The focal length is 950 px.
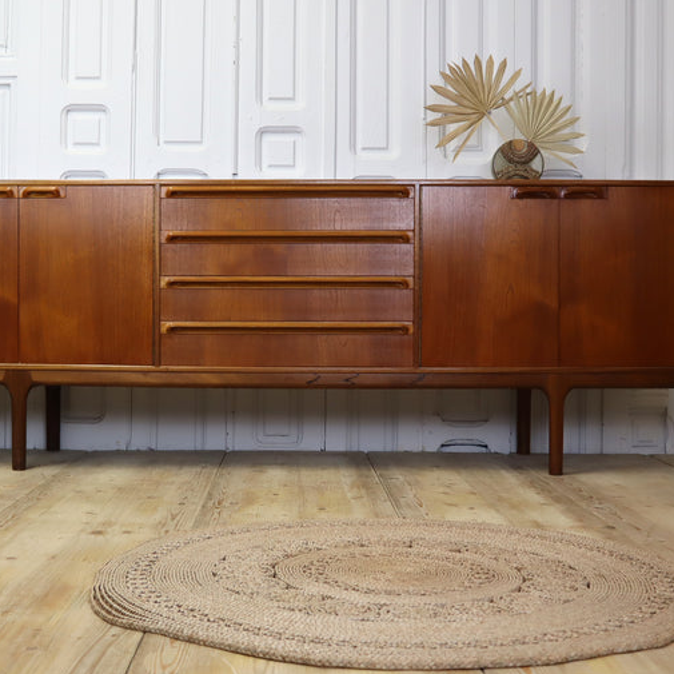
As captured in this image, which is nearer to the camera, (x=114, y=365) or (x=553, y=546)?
(x=553, y=546)

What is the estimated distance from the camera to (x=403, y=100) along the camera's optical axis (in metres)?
3.10

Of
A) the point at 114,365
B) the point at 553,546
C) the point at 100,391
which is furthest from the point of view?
the point at 100,391

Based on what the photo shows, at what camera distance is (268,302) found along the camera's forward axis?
2.64 metres

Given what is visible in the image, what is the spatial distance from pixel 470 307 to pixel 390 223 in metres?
0.32

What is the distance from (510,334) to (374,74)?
40.1 inches

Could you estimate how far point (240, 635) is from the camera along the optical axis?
1.23m

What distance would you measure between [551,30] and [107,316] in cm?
170

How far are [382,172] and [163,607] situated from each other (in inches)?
79.1

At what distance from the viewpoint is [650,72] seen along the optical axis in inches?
123

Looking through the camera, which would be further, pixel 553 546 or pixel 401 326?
pixel 401 326

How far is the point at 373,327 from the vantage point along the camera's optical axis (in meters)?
2.63

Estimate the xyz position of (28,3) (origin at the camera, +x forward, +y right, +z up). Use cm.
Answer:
(308, -101, 109)

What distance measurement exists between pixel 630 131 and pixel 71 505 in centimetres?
211

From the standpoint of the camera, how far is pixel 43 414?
3096 millimetres

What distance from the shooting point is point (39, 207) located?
2.61 meters

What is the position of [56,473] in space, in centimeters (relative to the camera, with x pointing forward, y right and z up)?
(263, -79, -38)

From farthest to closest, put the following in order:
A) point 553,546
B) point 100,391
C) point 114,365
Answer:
1. point 100,391
2. point 114,365
3. point 553,546

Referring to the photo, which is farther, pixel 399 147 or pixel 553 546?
pixel 399 147

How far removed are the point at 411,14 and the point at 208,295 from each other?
3.93 feet

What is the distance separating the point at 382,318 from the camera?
264 cm

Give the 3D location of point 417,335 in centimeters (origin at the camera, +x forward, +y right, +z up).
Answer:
(264, 22, 0)

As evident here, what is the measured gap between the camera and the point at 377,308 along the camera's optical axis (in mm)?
2639
